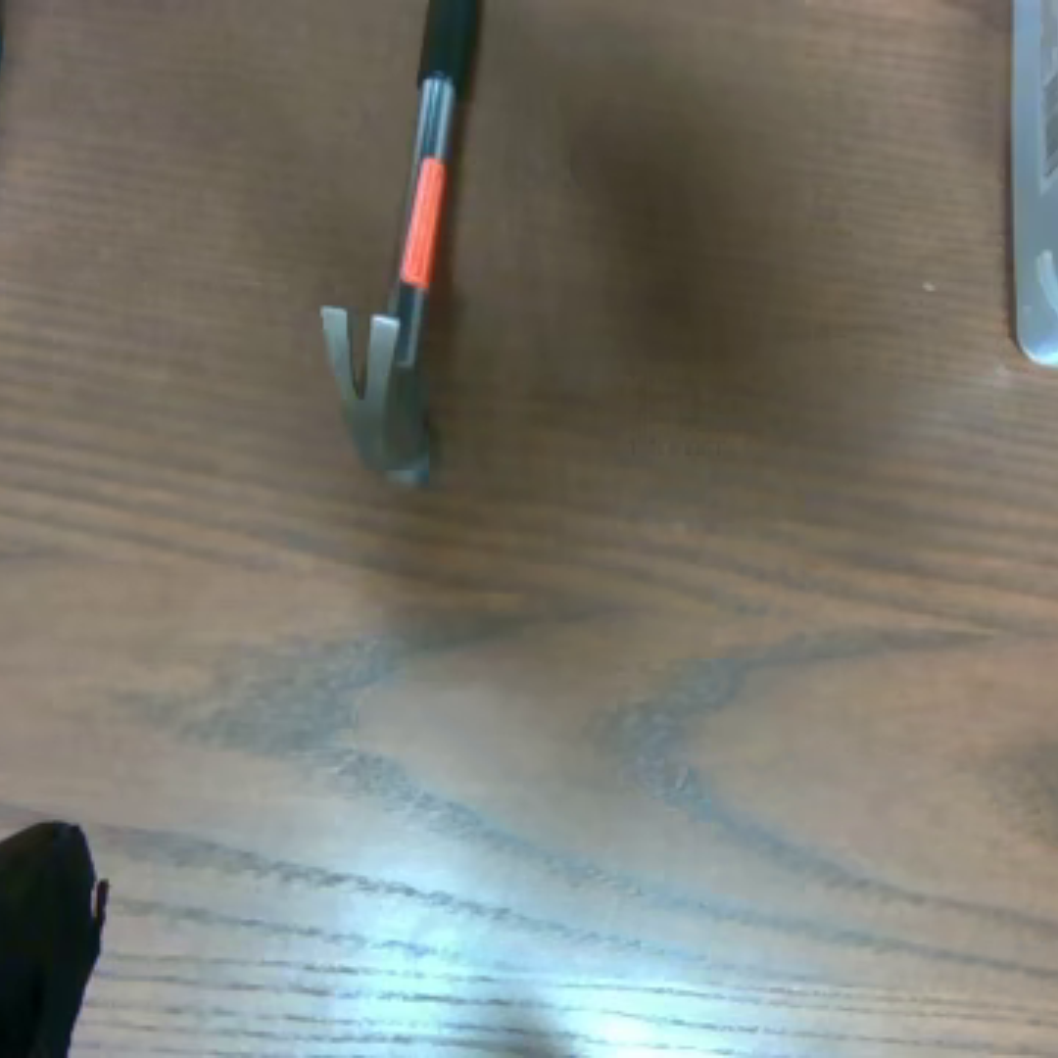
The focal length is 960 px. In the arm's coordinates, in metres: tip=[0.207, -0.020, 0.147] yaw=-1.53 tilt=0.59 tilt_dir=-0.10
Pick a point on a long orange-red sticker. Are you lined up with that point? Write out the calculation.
Long orange-red sticker: at (424, 230)
Where the gripper would land: (561, 733)
Offset right in the picture: about -0.037 m
Offset up in the picture: about 0.125 m
Picture right, in the arm's axes = (cos(yaw), sin(yaw)) = (cos(-1.53), sin(-1.53)) = (0.041, -0.999)
Picture up, in the arm's axes = (-sin(yaw), cos(yaw)) = (0.999, 0.041)
Move = offset right * picture right + offset up * picture up = -0.037 * (0.041, -0.999) + 0.125 * (0.999, 0.041) = (0.123, 0.042) m
New position = tip + move = (0.207, -0.020) + (0.123, 0.042) = (0.330, 0.022) m
Length of the move = sqrt(0.123^2 + 0.042^2) = 0.130 m
Lined up (within 0.02 m)? 0.130 >= 0.02, so no
